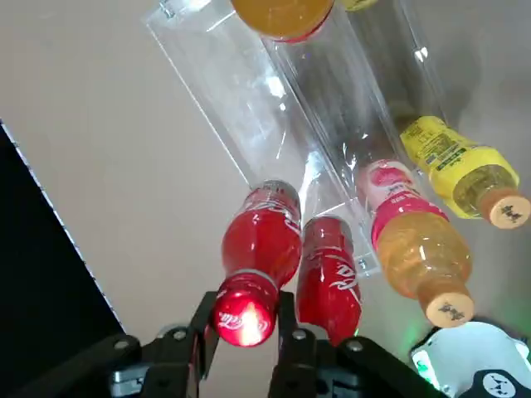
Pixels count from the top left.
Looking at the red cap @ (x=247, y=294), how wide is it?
About 2.5 cm.

